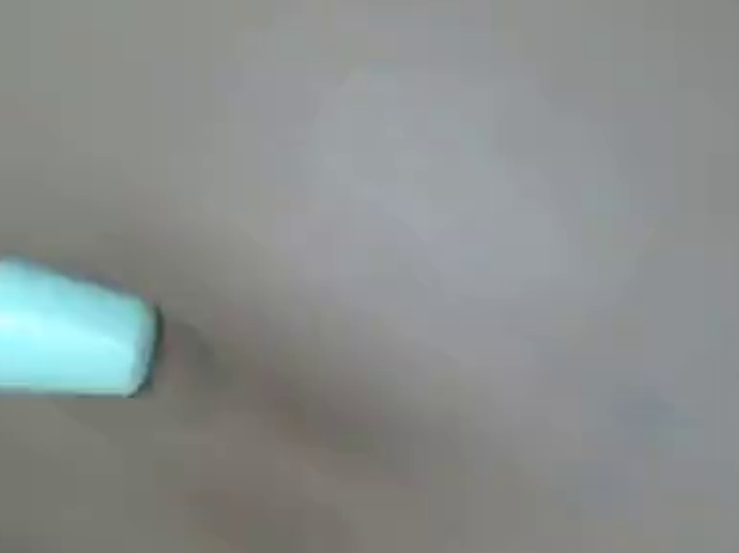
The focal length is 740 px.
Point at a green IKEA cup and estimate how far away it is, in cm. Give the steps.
Location: (66, 333)
Edge pixels: (63, 394), (69, 275)
Span in pixels = √((69 - 63)² + (394 - 275)²) = 119 px
Actual span ≈ 6.8 cm
Distance = focal length × actual span / span in pixels = 740 × 6.8 / 119 = 42.3 cm
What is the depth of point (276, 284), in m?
0.454
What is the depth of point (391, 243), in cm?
44.9
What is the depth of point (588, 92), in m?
0.432
